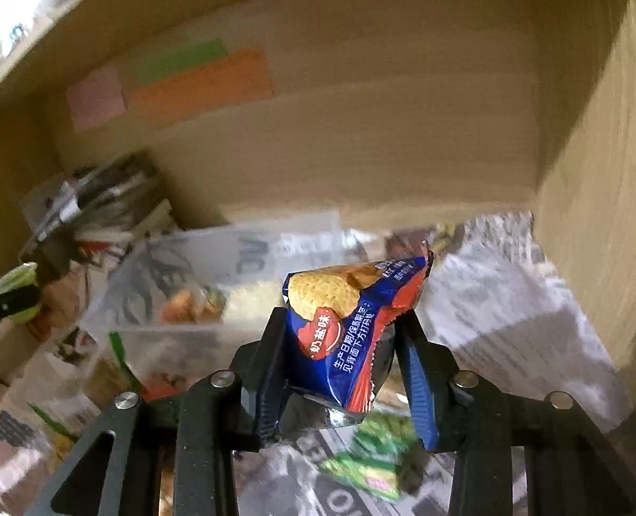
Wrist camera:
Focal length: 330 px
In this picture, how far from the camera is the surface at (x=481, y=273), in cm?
33.3 centimetres.
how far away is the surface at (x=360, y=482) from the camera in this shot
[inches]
6.5 inches.
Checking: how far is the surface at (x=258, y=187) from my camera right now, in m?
0.426 metres.
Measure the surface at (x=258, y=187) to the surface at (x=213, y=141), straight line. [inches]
3.5 inches.
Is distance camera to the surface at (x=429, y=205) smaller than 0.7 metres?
Yes.
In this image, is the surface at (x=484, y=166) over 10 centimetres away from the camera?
Yes.
